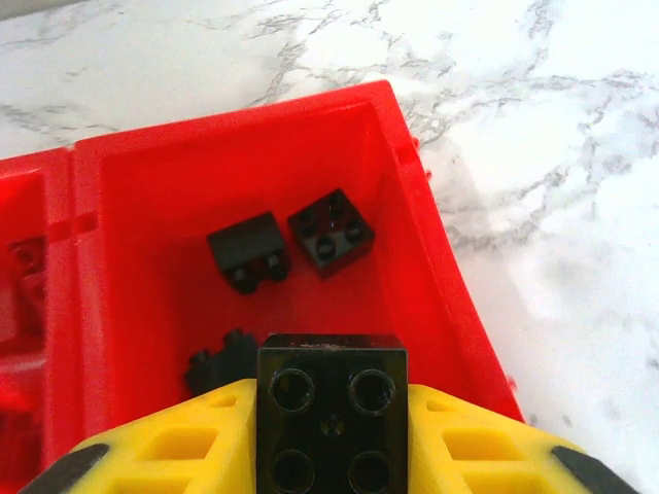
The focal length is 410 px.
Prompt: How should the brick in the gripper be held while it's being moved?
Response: Keep a steady grip on its opposite sides.

Prompt: How far into the scene is the black lego at (332,423), counting from the camera? Use a full sentence.
Response: The picture puts the black lego at (332,423) at a depth of 7.9cm.

Prompt: How far does the camera sit from the point at (27,266)? Use a full sentence.
Response: Relative to the camera, the point at (27,266) sits at a depth of 17.0cm.

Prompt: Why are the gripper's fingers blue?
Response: They aren't blue; they're yellow with dark tips.

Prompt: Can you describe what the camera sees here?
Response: A gripper with yellow fingers is holding a black toy brick above a red container. More black bricks lie inside the container, and part of another red compartment is visible on the left. The container rests on a white surface with grey marbling.

